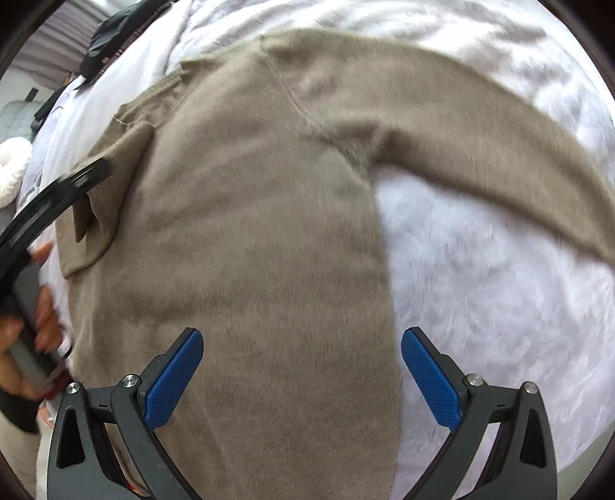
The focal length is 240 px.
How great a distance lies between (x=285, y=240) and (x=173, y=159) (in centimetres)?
13.5

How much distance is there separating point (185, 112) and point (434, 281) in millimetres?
261

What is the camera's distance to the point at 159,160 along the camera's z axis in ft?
0.601

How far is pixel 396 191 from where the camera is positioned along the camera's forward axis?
5.43 inches

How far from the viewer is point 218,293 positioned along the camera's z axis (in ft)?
0.530

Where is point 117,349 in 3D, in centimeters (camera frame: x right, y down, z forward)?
(-19.8, 9.4, 18.2)

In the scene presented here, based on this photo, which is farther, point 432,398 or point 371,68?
point 371,68

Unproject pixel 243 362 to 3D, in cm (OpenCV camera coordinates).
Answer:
(-4.1, 7.1, 15.3)

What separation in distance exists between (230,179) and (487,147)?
195 millimetres

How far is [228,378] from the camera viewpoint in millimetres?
154

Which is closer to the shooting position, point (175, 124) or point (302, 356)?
point (302, 356)

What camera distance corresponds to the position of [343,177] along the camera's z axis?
14.6 centimetres

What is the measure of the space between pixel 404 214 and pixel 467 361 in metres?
0.108

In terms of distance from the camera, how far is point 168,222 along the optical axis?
17.6 centimetres

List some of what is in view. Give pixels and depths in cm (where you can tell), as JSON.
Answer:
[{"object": "sweater", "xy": [250, 250], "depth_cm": 15.8}, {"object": "sleeve", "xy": [96, 215]}, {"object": "bed", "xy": [480, 307], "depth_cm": 11.9}]

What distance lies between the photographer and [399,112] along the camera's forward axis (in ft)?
0.437

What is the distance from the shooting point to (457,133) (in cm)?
12.2

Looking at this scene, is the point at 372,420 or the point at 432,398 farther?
the point at 372,420
